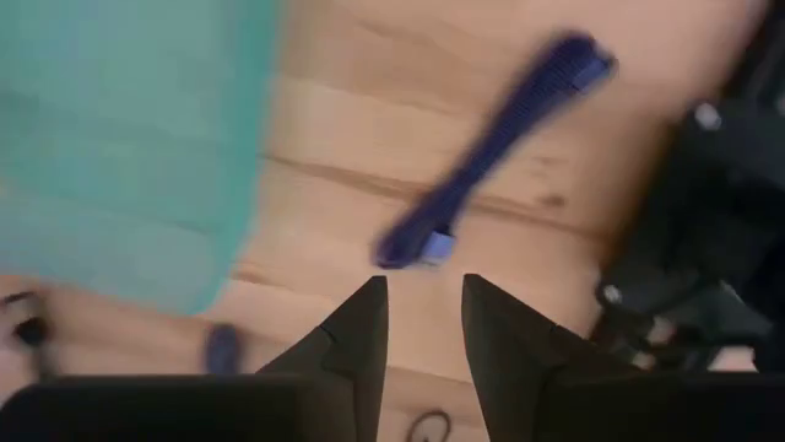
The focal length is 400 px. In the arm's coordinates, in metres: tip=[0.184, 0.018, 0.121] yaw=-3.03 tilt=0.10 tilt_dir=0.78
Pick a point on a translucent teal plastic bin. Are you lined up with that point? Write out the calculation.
Translucent teal plastic bin: pixel (135, 75)
Where the gripper would land: (425, 162)
Error right in the image ≈ -0.163 m
Error up in the image ≈ 0.047 m
Image right, in the arm's axes = (cos(yaw), sin(yaw)) = (cos(-3.03), sin(-3.03)) = (-0.994, -0.111)
Image up, in the arm's axes = (-sin(yaw), cos(yaw)) = (0.111, -0.994)
Move = error right × image right + error up × image up = -0.163 × (-0.994, -0.111) + 0.047 × (0.111, -0.994) = (0.167, -0.029) m
Goal = tip + move = (0.184, 0.018) + (0.167, -0.029) = (0.351, -0.011) m
Length of the move = √(0.167² + (-0.029)²) = 0.169 m
Lined up (within 0.02 m)? 0.169 ≥ 0.02, so no
